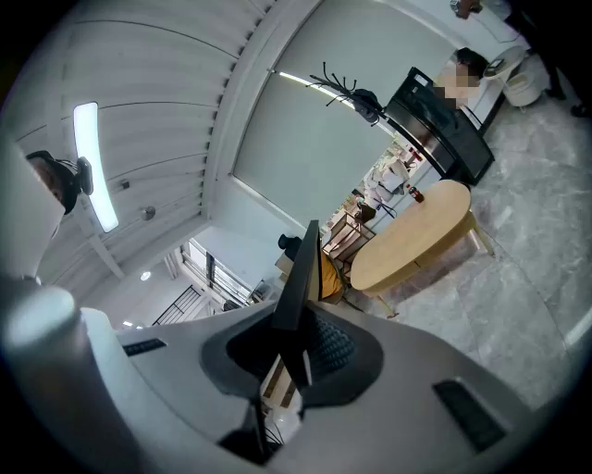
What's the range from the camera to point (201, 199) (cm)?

~240.9 cm

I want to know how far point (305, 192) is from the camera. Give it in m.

~1.983 m

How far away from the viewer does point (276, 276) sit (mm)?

~2859 mm

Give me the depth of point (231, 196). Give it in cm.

~223.5 cm

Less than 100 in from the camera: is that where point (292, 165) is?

yes

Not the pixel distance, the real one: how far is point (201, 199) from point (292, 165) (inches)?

~76.2 in

